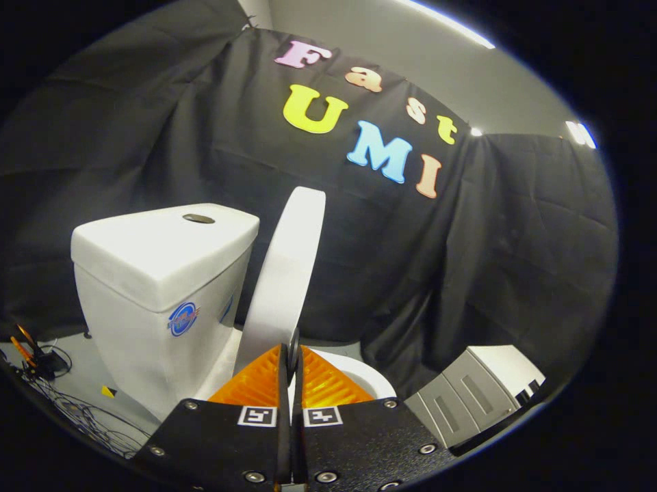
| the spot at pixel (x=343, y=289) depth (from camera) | 1217mm. |
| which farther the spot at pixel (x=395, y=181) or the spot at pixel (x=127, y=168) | The spot at pixel (x=395, y=181). |
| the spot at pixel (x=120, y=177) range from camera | 565mm. |
